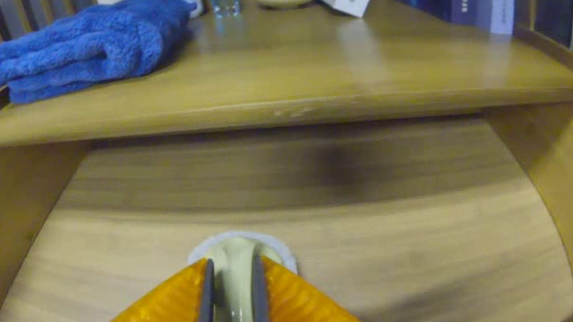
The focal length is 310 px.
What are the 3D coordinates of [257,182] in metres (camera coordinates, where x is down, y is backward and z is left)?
(0.022, -0.278, 0.026)

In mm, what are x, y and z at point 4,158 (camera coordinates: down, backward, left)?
(2, -189, 247)

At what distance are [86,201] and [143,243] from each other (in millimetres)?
96

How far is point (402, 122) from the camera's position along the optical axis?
336 mm

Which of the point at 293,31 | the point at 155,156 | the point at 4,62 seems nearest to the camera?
the point at 4,62

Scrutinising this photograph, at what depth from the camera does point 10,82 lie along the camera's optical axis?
0.175 m

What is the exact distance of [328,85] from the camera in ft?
0.562

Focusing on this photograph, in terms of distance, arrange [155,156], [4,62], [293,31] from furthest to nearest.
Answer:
[155,156], [293,31], [4,62]

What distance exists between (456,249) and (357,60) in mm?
178

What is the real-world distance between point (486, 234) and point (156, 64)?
304 mm

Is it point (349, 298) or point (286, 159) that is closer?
point (349, 298)

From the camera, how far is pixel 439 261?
20.1 centimetres

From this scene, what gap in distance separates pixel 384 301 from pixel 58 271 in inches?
10.16

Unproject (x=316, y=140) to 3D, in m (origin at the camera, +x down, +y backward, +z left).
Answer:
(-0.024, -0.320, -0.031)

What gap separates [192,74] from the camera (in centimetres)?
20.1

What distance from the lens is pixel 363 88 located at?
6.53 inches

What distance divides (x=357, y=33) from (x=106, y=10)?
0.221 metres

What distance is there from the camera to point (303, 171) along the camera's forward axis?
286mm

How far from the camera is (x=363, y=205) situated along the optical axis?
249mm

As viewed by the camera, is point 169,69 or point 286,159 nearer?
point 169,69

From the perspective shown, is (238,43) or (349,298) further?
(238,43)

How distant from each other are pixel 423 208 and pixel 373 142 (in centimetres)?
10.2

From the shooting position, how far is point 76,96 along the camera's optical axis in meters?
0.194
